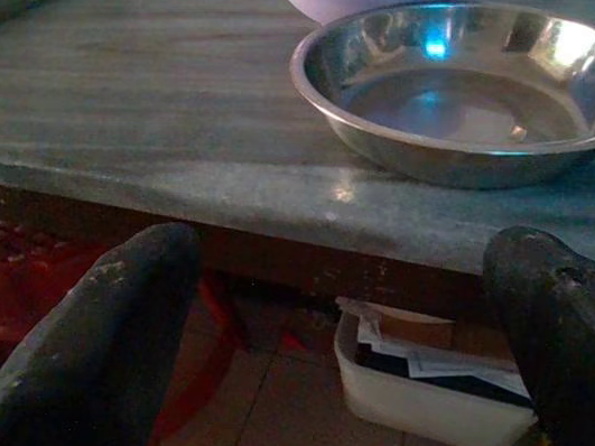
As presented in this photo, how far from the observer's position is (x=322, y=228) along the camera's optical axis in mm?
178

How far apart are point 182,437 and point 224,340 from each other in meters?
0.20

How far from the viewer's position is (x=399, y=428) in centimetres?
81.6

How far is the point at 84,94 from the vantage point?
27.7 cm

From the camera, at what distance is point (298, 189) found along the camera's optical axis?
19.0 centimetres

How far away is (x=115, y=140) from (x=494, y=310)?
0.20 m

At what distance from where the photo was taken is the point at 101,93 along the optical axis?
0.28 meters

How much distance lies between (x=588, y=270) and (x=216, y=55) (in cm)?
27.6

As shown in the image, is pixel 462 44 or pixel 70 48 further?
pixel 70 48

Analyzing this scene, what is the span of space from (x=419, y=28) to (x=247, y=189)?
0.450 feet

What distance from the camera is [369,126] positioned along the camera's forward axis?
15.4cm

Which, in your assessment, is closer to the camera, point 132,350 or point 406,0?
point 132,350

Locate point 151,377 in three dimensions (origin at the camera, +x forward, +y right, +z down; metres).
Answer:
(0.074, -0.023, 0.025)

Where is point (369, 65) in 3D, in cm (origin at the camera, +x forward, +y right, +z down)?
(24.4, 3.9, -8.5)

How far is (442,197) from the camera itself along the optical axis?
0.18 meters

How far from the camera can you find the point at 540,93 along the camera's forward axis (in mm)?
216

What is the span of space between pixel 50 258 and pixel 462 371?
1.719 feet

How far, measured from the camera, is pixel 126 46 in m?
0.33

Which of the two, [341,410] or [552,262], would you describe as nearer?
[552,262]

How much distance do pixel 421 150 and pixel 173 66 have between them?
7.90 inches

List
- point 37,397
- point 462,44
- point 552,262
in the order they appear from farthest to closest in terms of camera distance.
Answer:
point 462,44 → point 552,262 → point 37,397

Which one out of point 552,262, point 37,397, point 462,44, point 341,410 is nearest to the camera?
point 37,397

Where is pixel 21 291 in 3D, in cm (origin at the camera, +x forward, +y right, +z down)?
(51.9, -30.5, 7.7)
